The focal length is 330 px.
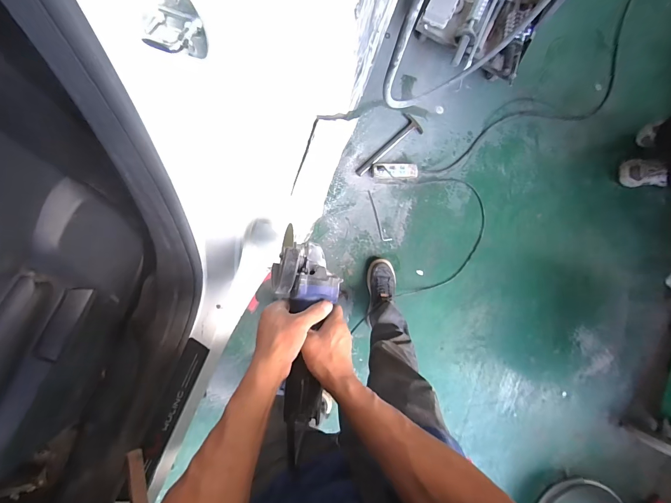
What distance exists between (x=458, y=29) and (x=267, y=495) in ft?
5.089

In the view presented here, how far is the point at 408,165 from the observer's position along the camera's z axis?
128.4 centimetres

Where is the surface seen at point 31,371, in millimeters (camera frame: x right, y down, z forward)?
(-467, 184, 500)

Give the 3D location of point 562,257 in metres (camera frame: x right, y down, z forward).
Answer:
(0.954, 0.025, 1.368)

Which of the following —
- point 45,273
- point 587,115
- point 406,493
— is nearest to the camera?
point 406,493

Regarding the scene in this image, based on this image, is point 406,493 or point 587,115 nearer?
point 406,493

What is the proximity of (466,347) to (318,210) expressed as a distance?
1038 mm

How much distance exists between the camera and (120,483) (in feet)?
2.340

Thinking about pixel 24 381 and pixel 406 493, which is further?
pixel 24 381

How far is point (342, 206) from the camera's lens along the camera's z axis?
127.7cm

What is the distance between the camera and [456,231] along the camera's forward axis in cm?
133.7

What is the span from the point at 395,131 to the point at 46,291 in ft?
3.899

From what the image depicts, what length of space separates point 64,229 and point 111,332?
0.285 metres

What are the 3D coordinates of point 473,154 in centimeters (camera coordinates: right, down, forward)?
(56.8, -39.8, 134.0)

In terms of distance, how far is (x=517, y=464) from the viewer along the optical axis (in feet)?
4.309

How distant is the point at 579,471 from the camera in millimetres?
1384

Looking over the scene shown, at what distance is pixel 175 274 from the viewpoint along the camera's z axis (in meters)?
0.625

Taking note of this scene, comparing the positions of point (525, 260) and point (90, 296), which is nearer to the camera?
point (90, 296)

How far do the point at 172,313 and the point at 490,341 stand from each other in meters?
1.183

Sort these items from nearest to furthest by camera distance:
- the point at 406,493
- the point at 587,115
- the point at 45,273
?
the point at 406,493
the point at 45,273
the point at 587,115

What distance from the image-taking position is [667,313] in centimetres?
133.2

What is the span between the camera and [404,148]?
1.316m

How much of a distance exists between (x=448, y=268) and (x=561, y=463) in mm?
929
